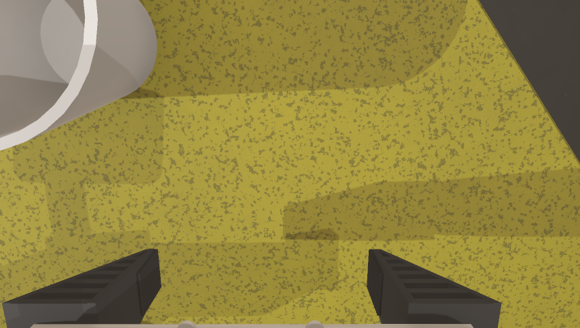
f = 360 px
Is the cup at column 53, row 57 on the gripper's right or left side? left
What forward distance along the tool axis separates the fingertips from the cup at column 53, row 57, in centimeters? 3.2cm
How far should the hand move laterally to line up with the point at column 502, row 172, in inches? right by 4.6in
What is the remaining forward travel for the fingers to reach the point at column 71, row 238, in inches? 1.3in
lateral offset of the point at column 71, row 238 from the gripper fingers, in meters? left by 0.098m
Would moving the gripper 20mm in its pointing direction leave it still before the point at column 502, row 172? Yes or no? yes
